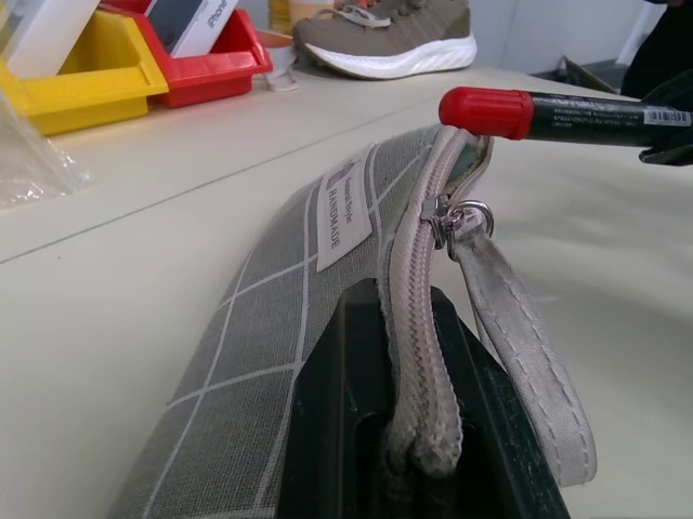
Say how far the spot at pixel (87, 290) is from the spot at pixel (276, 425). [metres] A rough figure will do. Digits only.

0.14

As seen in the photo, which lies farther from the camera: the spot at pixel (276, 425) or the spot at pixel (646, 137)?

spot at pixel (646, 137)

Compute the depth of the spot at pixel (251, 268) in camera coordinates. [metres] A rough figure will do. Digits only.

0.18

